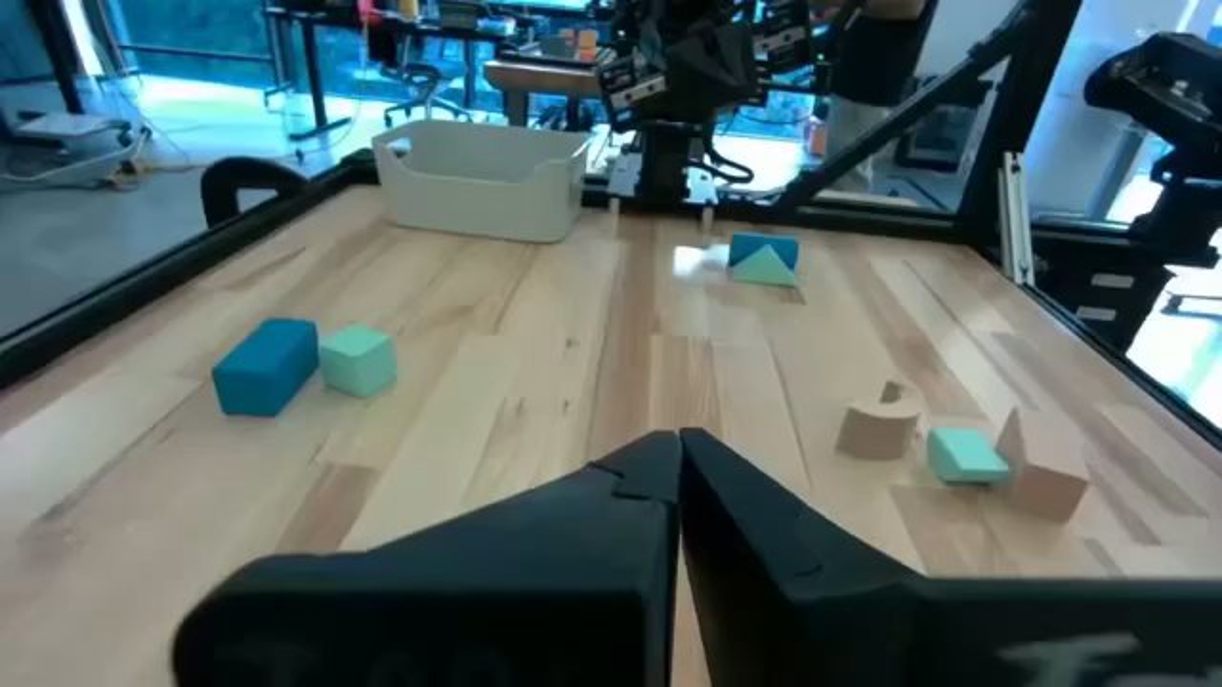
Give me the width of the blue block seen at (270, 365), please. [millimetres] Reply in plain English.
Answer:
A gripper closing on the blue block seen at (270, 365) needs an opening of about 41mm.
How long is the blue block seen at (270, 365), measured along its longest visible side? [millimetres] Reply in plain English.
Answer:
In the real world, the longest dimension of the blue block seen at (270, 365) is about 68mm.
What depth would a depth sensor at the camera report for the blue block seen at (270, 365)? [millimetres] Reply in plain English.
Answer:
The camera sees the blue block seen at (270, 365) at a depth of 334mm.
